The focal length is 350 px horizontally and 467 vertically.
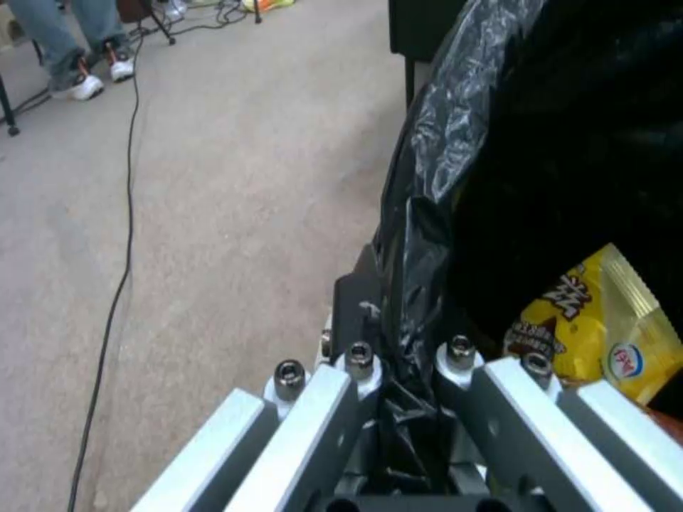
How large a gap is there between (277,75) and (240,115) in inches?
8.72

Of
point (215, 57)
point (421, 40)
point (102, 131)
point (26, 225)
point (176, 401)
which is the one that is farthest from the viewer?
point (215, 57)

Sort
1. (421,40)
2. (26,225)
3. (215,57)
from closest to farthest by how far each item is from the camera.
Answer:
(421,40)
(26,225)
(215,57)

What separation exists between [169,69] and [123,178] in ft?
1.95

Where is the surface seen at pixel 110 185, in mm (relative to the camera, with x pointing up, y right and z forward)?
(133, -558, 831)

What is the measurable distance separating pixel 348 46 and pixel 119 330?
0.97m

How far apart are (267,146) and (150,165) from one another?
0.31m

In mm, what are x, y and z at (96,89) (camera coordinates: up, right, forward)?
(454, -875, 1224)

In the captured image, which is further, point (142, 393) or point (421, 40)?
point (421, 40)

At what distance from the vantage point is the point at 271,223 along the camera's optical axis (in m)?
0.65

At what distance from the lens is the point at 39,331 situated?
22.42 inches

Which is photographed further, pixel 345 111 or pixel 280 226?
pixel 345 111

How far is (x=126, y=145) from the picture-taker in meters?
0.95

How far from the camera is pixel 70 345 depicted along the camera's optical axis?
1.771ft

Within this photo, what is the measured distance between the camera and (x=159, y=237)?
0.68m

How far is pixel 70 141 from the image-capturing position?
1.02 m

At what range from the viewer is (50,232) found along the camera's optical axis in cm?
74.8

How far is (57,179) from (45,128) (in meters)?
0.34

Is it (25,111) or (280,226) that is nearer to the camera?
(280,226)

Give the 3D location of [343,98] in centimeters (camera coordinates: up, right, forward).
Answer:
(32.7, 0.6, 93.9)

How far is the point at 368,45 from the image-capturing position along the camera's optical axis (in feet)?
3.84

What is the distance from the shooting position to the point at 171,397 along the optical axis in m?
0.46

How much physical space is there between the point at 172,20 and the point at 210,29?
0.34 m
